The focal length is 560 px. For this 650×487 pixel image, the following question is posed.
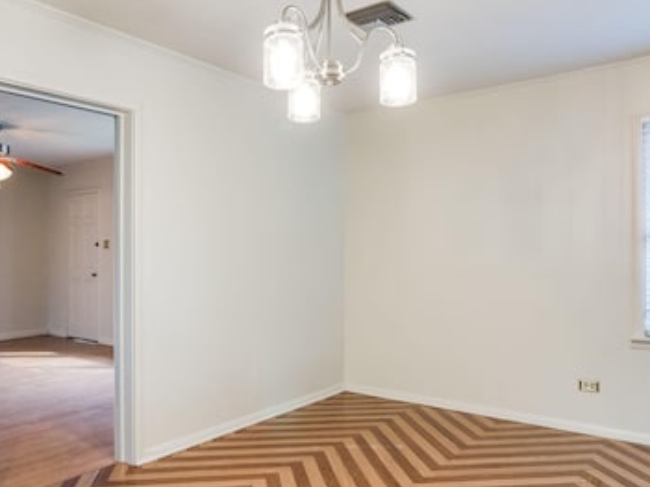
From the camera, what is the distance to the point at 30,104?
4857mm

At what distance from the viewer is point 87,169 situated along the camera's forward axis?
7873mm

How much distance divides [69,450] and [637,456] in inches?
139

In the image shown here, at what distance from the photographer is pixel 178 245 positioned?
11.4 ft

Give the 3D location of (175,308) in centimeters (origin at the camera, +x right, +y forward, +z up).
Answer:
(-96, 344, -41)

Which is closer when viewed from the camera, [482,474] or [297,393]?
[482,474]

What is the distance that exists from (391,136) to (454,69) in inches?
39.1

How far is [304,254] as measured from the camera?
4581 millimetres

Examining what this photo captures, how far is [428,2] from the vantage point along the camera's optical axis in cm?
291

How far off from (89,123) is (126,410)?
3516mm

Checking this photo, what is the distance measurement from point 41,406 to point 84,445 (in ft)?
3.73

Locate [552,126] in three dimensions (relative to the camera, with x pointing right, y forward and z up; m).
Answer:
(1.61, 4.12, 0.82)

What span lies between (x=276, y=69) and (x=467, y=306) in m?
3.08

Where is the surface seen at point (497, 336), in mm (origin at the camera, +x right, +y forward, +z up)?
(1302, 4302, -716)

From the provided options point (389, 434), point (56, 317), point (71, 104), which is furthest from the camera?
point (56, 317)

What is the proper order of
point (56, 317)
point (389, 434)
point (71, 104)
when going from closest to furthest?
point (71, 104) < point (389, 434) < point (56, 317)

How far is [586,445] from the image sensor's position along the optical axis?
3.66m

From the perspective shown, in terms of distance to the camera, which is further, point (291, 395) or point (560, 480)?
point (291, 395)

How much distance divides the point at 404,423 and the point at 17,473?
8.44 ft

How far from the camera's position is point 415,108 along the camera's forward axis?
469cm

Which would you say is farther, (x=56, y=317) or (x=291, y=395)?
(x=56, y=317)

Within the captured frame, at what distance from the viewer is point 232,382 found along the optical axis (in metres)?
3.84

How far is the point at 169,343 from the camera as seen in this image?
3.39 metres
